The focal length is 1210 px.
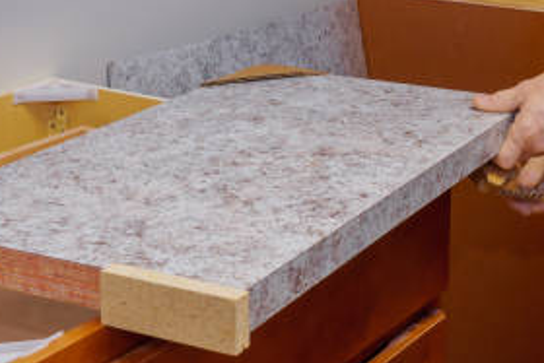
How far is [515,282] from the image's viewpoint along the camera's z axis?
208cm

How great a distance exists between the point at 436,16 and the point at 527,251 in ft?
1.40

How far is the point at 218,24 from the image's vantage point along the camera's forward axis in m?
1.84

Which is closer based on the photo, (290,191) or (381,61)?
(290,191)

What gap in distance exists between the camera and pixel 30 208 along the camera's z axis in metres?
0.99

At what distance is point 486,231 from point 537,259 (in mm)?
100

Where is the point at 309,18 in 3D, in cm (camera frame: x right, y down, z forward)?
(6, -27, 201)

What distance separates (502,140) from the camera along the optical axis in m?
1.23

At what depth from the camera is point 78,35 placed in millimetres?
1595

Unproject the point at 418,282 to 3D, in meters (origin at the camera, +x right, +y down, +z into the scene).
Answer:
(0.16, 0.11, 1.29)

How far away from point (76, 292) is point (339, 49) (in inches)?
49.6

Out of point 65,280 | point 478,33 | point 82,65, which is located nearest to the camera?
point 65,280

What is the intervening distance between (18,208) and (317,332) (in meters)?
0.30

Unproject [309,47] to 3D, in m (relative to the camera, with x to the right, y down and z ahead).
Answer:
(0.06, -0.22, 2.01)

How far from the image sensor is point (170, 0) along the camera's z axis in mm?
1734

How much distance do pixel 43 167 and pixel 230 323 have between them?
1.19 feet

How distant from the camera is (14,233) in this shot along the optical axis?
930mm

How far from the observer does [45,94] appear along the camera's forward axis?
1.50 metres

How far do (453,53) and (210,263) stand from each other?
49.0 inches

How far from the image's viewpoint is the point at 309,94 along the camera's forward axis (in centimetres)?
131

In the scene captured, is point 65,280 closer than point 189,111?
Yes

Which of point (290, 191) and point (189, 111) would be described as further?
point (189, 111)

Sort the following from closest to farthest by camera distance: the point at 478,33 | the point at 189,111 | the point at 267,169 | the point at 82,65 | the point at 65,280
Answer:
the point at 65,280
the point at 267,169
the point at 189,111
the point at 82,65
the point at 478,33
